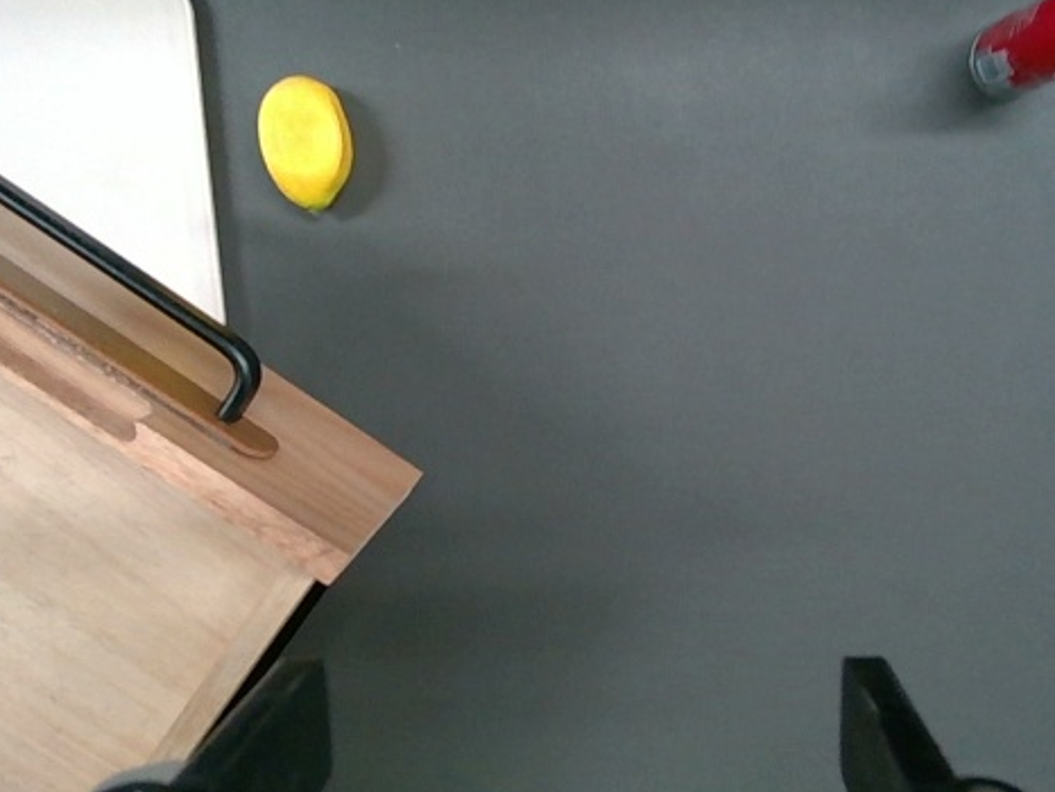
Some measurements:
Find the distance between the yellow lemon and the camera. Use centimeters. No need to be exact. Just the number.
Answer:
56
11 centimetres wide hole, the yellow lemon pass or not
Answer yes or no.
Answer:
Yes
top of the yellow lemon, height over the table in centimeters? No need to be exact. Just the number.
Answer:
4
